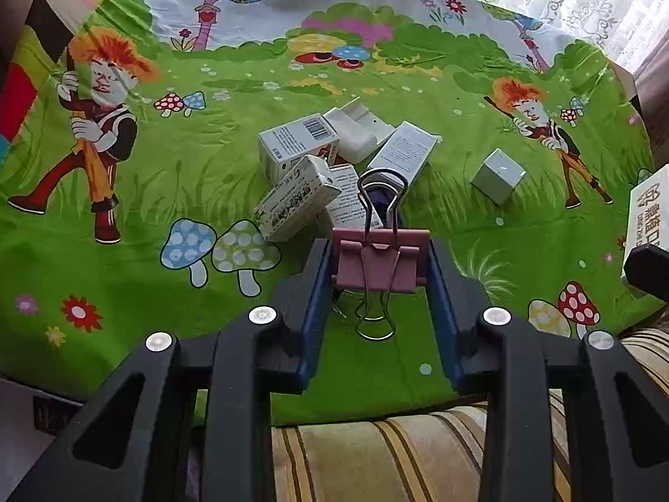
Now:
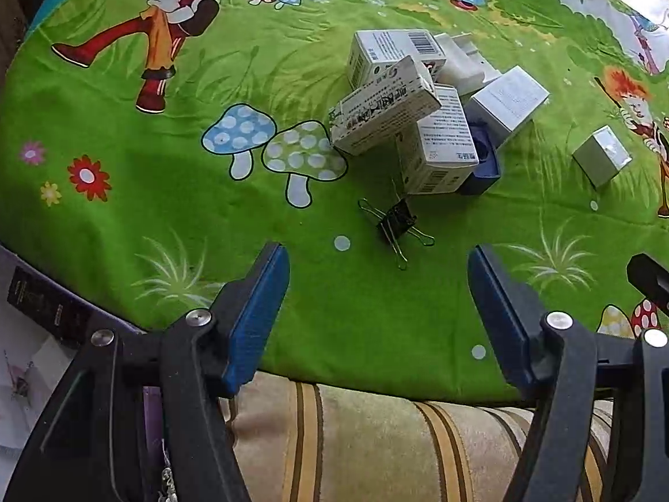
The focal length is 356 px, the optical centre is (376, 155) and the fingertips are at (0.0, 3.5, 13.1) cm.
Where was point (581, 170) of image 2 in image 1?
[481, 194]
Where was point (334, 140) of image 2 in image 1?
[265, 235]
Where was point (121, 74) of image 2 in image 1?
[73, 213]
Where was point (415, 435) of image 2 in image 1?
[373, 446]
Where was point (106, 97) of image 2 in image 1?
[68, 238]
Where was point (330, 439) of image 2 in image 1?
[312, 461]
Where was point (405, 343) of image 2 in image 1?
[364, 380]
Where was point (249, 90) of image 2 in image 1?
[184, 205]
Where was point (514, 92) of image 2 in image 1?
[405, 150]
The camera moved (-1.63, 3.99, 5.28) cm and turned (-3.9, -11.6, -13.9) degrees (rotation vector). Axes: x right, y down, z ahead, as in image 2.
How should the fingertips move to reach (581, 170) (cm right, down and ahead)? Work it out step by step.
Match in image 1: (481, 194)
Lens distortion: large, but it mostly cancels out here
With the camera's turn undone = (481, 194) rotated by (3.9, 11.6, 13.9) degrees = (553, 207)
Shift in y = 207 - 170 = 37 px
Pixels from centre = 207 - 155 = 52 px
Depth = (focal length · move down - pixels from centre · move ahead) / shift = (356 · 3.99 - 52 · 5.28) / 37 = (1420.44 - 274.56) / 37 = 1145.88 / 37 = 31.0 cm
Right of the camera ≈ 20.3 cm
Down from the camera ≈ 1.5 cm
Offset = (right, down, depth) - fingertips = (20.3, 1.5, 31.0) - (0.0, 3.5, 13.1) = (20.3, -2.0, 17.9) cm
Between the fingers? no
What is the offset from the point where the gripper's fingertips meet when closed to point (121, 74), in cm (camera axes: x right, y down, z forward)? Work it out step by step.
Match in image 1: (73, 213)
Lens distortion: too large to triangulate
Depth by eye ≈ 22.5 cm
Right of the camera ≈ -20.4 cm
Down from the camera ≈ -6.4 cm
Offset = (right, down, depth) - fingertips = (-20.4, -6.4, 22.5) - (0.0, 3.5, 13.1) = (-20.4, -9.9, 9.4) cm
Between the fingers? no
